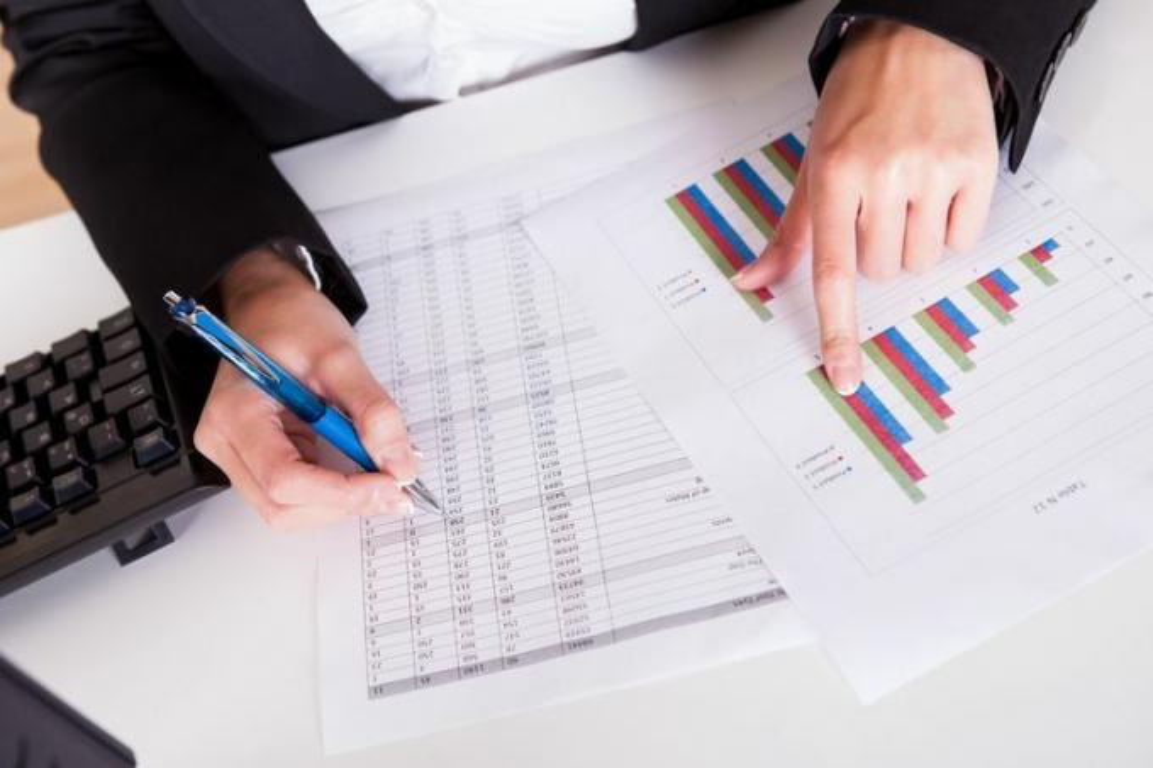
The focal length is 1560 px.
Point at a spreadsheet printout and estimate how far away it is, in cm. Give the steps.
Position in the image: (518, 489)
Edge pixels: (456, 183), (558, 697)
Apparent size = √((558 - 456)² + (697 - 183)²) = 524 px
Real size ≈ 21.5 cm
Distance = focal length · real size / apparent size = 1560 · 21.5 / 524 = 64.0 cm
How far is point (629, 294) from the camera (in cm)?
68.6
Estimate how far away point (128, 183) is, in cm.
75.4
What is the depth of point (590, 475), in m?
0.64
